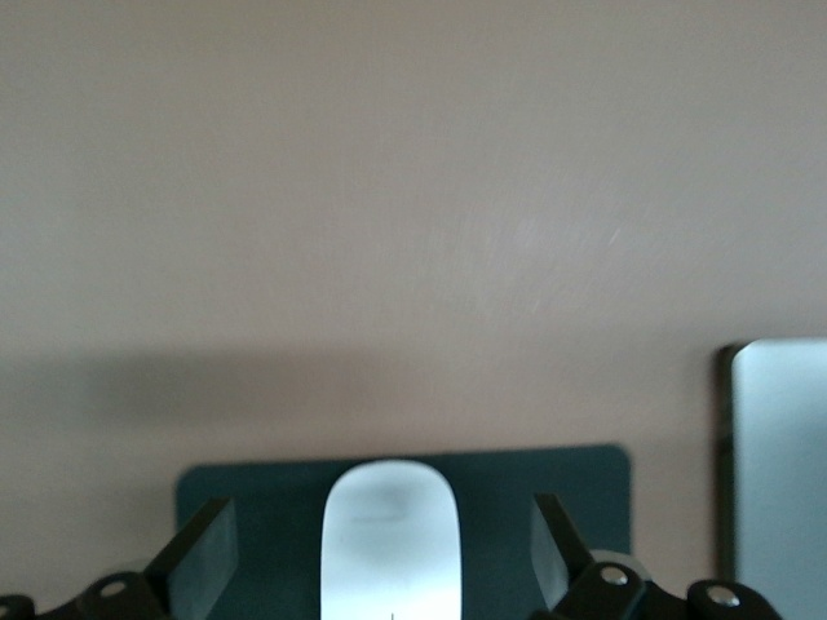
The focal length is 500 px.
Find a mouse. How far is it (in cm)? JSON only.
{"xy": [392, 543], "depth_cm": 20.3}
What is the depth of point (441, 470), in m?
0.227
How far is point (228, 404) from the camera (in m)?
0.214
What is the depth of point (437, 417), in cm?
22.5
